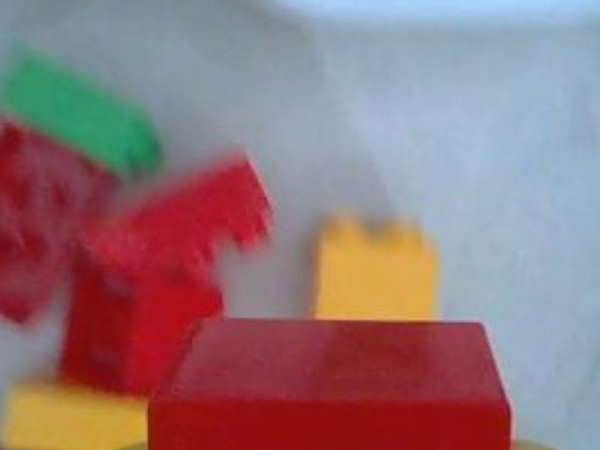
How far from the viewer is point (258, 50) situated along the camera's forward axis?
10.28 inches

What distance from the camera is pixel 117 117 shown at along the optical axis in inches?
8.89

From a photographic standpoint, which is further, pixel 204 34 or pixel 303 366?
pixel 204 34

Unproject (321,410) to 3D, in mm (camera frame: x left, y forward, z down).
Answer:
(-2, 69, 14)

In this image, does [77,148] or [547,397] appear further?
[547,397]

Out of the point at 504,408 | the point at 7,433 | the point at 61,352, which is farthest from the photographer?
the point at 61,352

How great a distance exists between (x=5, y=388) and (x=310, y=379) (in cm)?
20.2

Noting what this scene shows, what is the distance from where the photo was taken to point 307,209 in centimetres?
26.3

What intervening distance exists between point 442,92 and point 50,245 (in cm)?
12.3

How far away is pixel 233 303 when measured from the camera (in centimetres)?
26.1

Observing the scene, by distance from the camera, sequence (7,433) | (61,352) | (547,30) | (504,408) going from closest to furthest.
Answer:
(504,408) → (7,433) → (61,352) → (547,30)

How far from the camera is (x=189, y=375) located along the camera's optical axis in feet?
0.244

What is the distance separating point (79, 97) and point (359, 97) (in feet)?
0.278

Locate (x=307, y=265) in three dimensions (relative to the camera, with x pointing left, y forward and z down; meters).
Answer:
(-0.002, 0.263, 0.012)

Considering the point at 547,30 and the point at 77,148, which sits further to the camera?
the point at 547,30

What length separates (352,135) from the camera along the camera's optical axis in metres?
0.265

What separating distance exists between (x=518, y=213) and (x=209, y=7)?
4.46 inches

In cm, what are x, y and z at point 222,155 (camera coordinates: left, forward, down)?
(2.3, 26.0, -2.1)

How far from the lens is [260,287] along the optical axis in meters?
0.262

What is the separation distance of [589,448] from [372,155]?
0.113m

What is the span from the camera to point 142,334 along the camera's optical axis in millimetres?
230

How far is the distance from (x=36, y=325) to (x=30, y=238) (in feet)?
0.109

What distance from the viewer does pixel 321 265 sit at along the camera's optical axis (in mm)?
233
